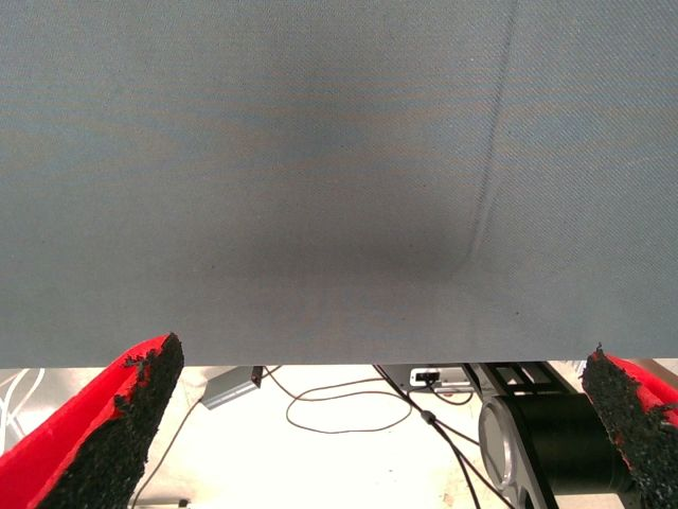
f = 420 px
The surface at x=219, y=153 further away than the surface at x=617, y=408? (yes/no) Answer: Yes.
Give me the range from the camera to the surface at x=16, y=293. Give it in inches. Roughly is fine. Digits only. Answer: 8
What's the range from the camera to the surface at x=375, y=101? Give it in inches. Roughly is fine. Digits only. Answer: 7
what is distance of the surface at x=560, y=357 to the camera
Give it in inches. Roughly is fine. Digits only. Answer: 10
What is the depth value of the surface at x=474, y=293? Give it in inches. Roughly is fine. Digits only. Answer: 9
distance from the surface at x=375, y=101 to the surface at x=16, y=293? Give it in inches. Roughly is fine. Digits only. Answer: 8
